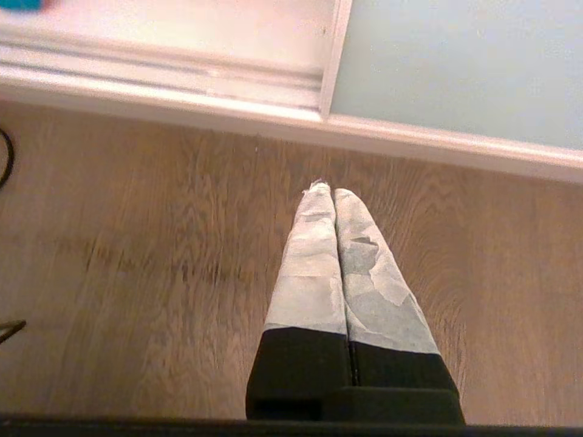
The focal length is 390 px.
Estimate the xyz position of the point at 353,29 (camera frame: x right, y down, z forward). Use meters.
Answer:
(0.075, -0.230, 0.476)

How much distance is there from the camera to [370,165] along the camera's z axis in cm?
72.3

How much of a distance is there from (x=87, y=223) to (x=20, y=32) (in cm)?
37.1

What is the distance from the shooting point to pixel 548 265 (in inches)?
26.73

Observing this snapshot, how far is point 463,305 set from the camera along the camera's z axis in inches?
25.79

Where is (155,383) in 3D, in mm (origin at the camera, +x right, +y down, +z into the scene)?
(-213, 259, 612)

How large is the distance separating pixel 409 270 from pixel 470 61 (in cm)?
33.8

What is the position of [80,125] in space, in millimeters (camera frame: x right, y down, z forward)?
(-393, -172, 731)

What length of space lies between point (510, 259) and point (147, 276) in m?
0.627

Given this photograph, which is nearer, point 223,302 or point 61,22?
point 223,302

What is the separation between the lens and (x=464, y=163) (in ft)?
2.364

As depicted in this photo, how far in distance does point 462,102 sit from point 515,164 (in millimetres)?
214

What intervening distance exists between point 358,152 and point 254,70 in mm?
239

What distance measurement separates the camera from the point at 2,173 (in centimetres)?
70.0

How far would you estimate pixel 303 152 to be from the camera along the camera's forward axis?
0.727m

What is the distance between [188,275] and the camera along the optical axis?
0.660 m

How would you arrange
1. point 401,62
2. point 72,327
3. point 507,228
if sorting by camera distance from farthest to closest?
point 507,228
point 72,327
point 401,62

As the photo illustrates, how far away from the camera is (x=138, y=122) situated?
73.6 cm

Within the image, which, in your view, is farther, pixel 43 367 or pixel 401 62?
pixel 43 367

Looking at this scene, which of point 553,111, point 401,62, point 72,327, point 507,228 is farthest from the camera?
point 507,228

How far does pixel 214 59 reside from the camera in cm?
69.9

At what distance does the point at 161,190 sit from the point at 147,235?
3.30 inches

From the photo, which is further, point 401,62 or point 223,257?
point 223,257
